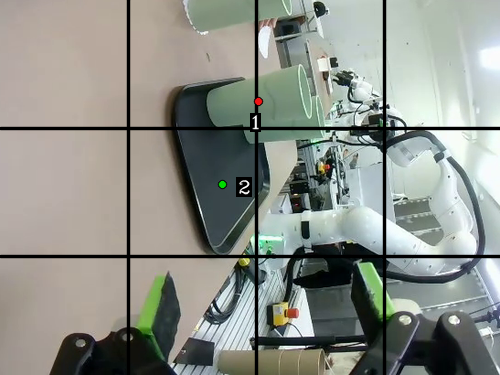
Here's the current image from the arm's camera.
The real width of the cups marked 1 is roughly 6.6 cm.
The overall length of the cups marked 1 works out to 16.7 cm.
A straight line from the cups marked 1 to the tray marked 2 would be 15.3 cm long.
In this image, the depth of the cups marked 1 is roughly 49.4 cm.
